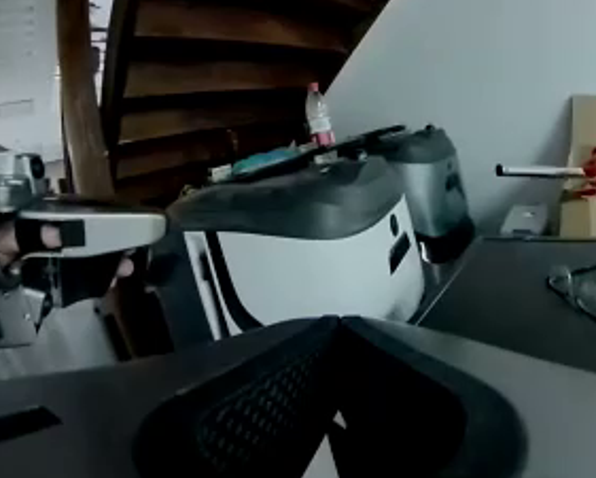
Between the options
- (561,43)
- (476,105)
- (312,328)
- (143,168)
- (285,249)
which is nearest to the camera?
(312,328)

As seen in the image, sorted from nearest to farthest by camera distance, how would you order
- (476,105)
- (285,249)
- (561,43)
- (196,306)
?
1. (285,249)
2. (196,306)
3. (561,43)
4. (476,105)

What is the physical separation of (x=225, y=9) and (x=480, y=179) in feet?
4.85

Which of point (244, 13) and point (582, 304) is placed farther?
point (244, 13)

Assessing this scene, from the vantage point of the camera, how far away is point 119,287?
141.2cm

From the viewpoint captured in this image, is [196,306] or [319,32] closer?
[196,306]

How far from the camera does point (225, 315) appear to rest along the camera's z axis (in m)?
0.72

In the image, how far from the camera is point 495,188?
1453mm

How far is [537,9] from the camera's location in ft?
3.08

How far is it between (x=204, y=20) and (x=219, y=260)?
942 mm

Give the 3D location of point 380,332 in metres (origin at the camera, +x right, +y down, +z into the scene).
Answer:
(0.026, 0.031, 0.104)

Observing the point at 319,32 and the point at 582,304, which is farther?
the point at 319,32

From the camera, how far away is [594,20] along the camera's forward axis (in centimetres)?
80.4

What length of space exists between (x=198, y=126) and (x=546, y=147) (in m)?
1.75

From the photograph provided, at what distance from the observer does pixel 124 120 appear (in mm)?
1312

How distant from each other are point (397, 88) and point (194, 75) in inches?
41.98

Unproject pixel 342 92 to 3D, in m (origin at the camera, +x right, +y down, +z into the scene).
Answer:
(0.257, -0.879, 1.775)

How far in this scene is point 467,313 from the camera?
0.47 m

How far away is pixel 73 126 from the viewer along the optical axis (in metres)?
1.21

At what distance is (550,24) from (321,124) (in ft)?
4.02

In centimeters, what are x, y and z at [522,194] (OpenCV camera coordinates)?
(113.3, -17.8, 137.3)

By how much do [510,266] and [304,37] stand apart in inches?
54.25

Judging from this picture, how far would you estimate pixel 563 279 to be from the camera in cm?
44.1
